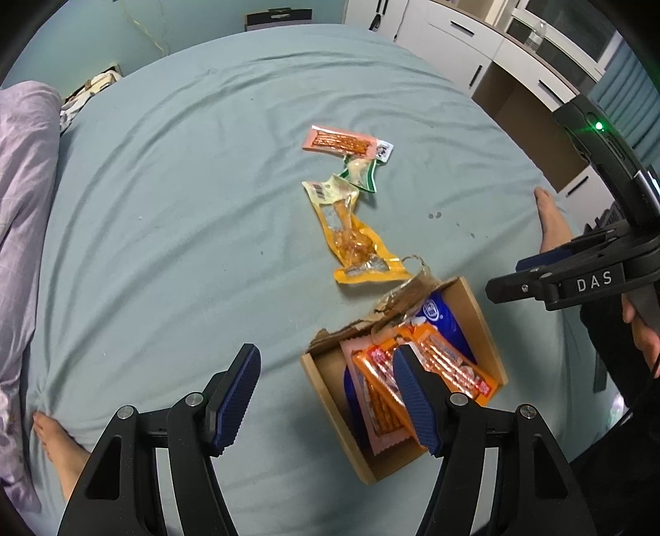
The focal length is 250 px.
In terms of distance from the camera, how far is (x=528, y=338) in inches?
12.21

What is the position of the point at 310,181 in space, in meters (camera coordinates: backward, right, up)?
(-0.323, -0.022, 0.141)

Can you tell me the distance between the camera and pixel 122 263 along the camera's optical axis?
10.00 inches

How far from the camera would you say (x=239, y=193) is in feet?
0.99

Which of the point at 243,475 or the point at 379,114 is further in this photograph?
the point at 379,114

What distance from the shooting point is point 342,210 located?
1.014 feet

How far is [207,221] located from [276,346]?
0.573 ft

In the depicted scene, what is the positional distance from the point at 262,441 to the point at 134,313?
0.21 m

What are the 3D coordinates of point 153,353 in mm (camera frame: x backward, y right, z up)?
(-236, -197, -77)

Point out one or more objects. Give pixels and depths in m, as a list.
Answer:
- bed [165,206]: 0.284 m

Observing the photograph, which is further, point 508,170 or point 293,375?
point 508,170

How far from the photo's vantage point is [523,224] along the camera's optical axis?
370 millimetres

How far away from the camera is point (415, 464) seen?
24.5 centimetres

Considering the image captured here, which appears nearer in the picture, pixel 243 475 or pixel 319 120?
pixel 243 475

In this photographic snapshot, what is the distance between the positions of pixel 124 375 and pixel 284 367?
0.20 meters

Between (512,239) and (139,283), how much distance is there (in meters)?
0.57

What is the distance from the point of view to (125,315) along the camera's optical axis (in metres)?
0.24

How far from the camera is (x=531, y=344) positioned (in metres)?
0.31
